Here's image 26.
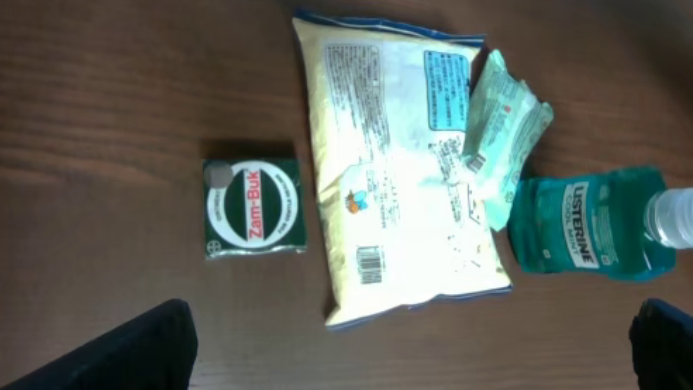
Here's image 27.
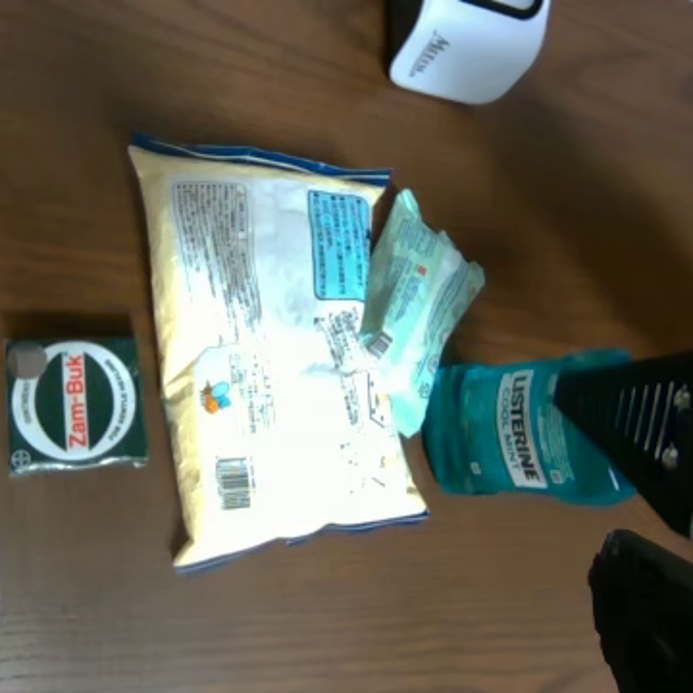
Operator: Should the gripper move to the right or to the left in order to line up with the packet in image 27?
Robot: Right
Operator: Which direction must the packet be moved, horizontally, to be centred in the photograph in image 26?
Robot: Left
